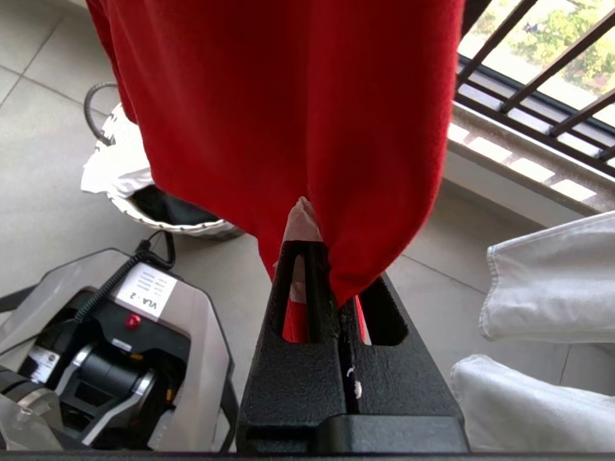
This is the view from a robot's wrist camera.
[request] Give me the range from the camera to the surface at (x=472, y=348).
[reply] ~115.1 centimetres
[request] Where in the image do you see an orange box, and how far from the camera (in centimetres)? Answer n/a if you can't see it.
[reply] n/a
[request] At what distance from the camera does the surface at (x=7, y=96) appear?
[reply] ~116.0 centimetres
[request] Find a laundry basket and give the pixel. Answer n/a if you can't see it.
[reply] (x=164, y=218)
